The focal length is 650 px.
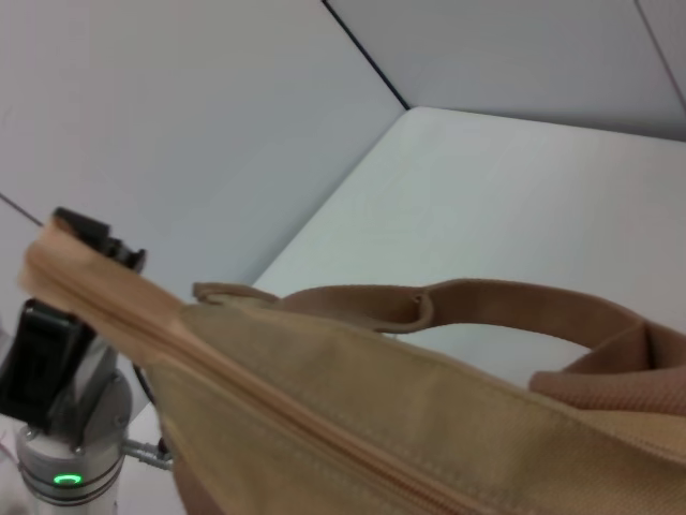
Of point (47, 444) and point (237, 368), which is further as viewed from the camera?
point (47, 444)

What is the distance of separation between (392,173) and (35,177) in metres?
0.39

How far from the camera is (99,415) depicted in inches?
12.02

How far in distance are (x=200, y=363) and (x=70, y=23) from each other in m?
0.58

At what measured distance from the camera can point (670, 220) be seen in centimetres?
46.3

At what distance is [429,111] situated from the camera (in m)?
0.79

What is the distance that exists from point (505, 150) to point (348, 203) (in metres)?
0.21

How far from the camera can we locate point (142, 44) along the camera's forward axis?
2.278 feet

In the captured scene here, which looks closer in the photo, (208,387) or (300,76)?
(208,387)

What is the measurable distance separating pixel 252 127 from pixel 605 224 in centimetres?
43.5

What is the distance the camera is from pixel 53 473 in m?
0.31

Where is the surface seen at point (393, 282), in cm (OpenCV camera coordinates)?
(4.2, 2.3, 62.3)

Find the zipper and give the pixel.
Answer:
[301, 412]

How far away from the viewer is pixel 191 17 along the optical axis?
707 millimetres

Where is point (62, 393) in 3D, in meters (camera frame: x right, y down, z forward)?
(-0.099, 0.046, 0.226)

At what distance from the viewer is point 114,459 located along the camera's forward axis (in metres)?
0.32

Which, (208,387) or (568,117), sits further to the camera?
(568,117)

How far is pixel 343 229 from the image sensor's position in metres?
0.75
